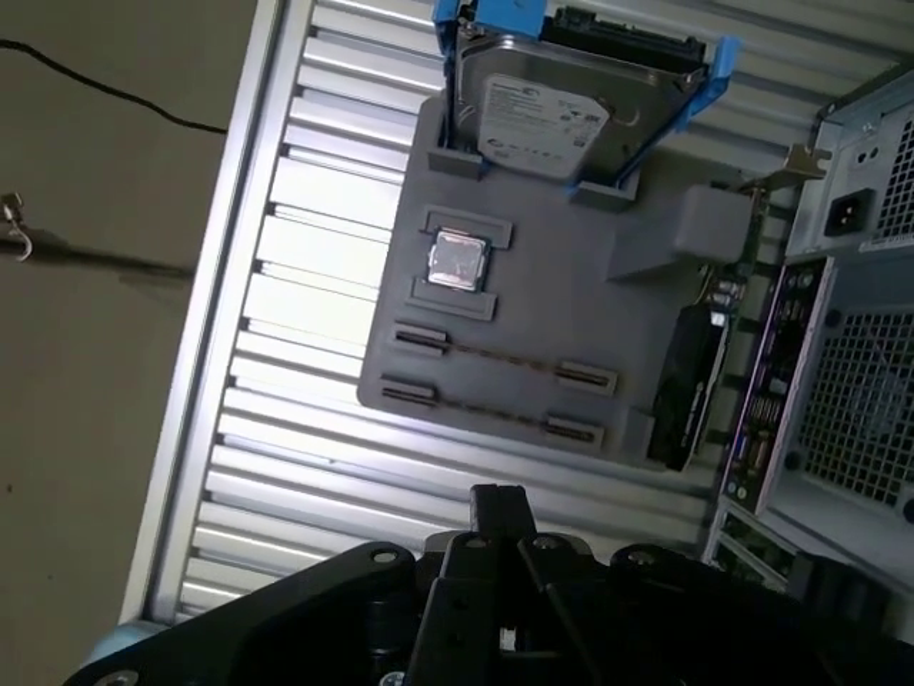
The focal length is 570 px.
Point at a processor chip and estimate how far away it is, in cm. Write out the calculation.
Location: (459, 256)
Endpoints: (429, 253), (484, 267)
Size in the image = √((484 - 429)² + (267 - 253)²) = 57 px
Physical size ≈ 3.6 cm
Depth = focal length × physical size / size in the image = 570 × 3.6 / 57 = 36.0 cm
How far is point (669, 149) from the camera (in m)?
0.372
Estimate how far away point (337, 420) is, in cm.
37.8
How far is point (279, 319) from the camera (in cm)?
37.5
